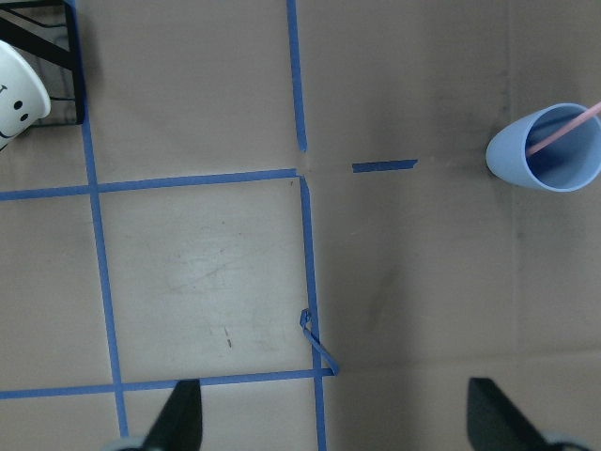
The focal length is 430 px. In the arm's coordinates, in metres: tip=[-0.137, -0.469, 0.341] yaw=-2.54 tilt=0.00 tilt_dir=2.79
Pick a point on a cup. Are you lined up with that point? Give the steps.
Cup: at (550, 148)
Going straight down, the gripper lands at: (313, 244)
Offset right in the picture ≈ 0.251 m
Offset up in the picture ≈ 0.104 m
Picture right, in the arm's axes = (cos(yaw), sin(yaw)) = (cos(-2.54), sin(-2.54)) = (-0.824, -0.566)
Picture up, in the arm's axes = (-sin(yaw), cos(yaw)) = (0.566, -0.824)
Move = offset right × picture right + offset up × picture up = 0.251 × (-0.824, -0.566) + 0.104 × (0.566, -0.824) = (-0.148, -0.228) m
Target = tip + move = (-0.137, -0.469) + (-0.148, -0.228) = (-0.285, -0.697) m
Distance to move = √((-0.148)² + (-0.228)²) = 0.272 m
Lined up (within 0.02 m)? 0.272 ≥ 0.02, so no
